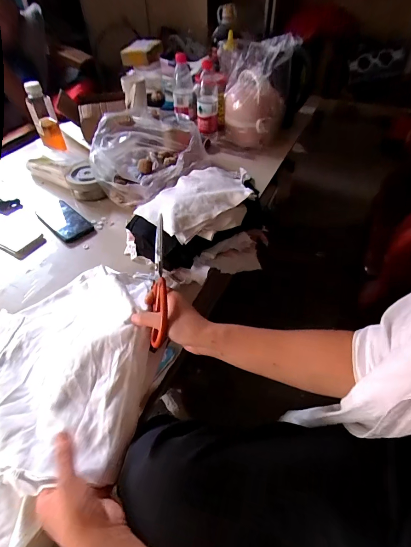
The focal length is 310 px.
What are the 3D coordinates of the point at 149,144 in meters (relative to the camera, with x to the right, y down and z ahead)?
(-0.150, -0.344, 0.819)

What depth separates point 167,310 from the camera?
0.421 meters

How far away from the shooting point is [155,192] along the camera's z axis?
710 millimetres

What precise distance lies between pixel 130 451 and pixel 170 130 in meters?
0.733

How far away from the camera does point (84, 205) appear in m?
0.759

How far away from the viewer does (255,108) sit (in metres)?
0.847

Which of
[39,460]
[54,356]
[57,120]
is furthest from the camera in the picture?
[57,120]

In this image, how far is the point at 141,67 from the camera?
987 millimetres

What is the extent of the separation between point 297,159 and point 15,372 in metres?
1.363

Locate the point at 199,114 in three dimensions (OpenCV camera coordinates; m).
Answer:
(-0.016, -0.456, 0.879)

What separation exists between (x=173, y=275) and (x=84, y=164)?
0.404 metres

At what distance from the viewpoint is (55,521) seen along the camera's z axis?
294 mm

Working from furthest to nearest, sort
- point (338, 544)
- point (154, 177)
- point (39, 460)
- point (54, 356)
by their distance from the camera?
1. point (154, 177)
2. point (54, 356)
3. point (39, 460)
4. point (338, 544)

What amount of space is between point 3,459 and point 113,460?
12.7 cm

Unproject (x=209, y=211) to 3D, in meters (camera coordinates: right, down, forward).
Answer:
(0.007, -0.113, 0.562)

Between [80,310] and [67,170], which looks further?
[67,170]

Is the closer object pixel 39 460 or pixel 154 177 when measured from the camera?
pixel 39 460

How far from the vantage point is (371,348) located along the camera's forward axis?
34.6 centimetres

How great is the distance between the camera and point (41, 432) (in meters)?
0.390

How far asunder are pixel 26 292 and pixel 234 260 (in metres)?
0.403

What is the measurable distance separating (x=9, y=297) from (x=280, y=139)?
1.033 meters

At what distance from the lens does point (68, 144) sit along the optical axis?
0.898 m

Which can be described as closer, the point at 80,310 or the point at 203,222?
the point at 80,310
